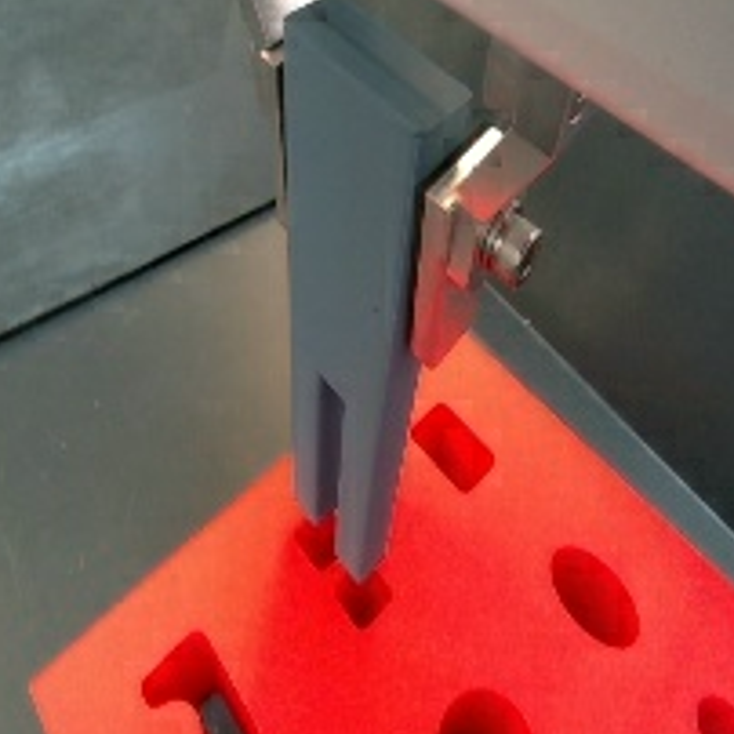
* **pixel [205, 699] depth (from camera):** 23.9 centimetres
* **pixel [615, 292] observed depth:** 33.5 centimetres
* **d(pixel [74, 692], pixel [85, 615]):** 7.0 centimetres
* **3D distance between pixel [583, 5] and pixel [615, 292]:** 29.3 centimetres
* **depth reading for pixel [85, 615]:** 26.3 centimetres
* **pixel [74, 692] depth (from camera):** 19.8 centimetres
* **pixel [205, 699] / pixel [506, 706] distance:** 12.5 centimetres
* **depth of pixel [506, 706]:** 21.0 centimetres
